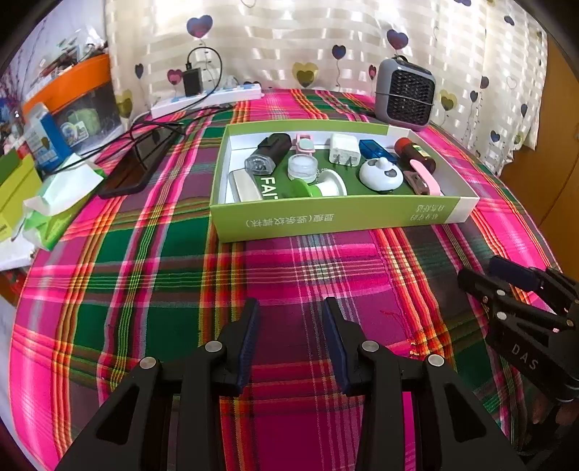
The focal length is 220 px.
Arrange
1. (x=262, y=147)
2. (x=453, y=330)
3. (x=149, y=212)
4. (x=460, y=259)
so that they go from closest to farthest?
(x=453, y=330), (x=460, y=259), (x=149, y=212), (x=262, y=147)

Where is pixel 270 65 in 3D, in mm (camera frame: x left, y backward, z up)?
(46, -418, 448)

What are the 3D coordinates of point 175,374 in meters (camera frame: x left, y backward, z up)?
(0.041, -0.063, -0.046)

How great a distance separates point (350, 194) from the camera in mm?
192

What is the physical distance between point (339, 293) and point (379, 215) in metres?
0.065

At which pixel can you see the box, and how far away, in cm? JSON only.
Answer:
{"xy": [340, 217], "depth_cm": 14.9}

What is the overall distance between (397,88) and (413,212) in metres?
0.276

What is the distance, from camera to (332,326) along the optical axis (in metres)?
0.092

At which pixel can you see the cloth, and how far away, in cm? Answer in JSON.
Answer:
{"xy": [325, 268], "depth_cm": 14.5}

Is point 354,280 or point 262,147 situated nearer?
point 354,280

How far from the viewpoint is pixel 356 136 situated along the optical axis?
0.243 meters

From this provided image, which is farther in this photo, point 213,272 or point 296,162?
point 296,162

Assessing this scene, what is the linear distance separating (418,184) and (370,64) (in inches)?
19.38

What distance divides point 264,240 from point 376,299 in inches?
3.40

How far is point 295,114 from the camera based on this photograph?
323 mm

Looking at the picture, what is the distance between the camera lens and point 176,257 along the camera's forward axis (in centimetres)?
14.8

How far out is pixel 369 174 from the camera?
0.632 ft

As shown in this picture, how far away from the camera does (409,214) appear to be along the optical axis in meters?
0.157

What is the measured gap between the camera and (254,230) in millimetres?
148
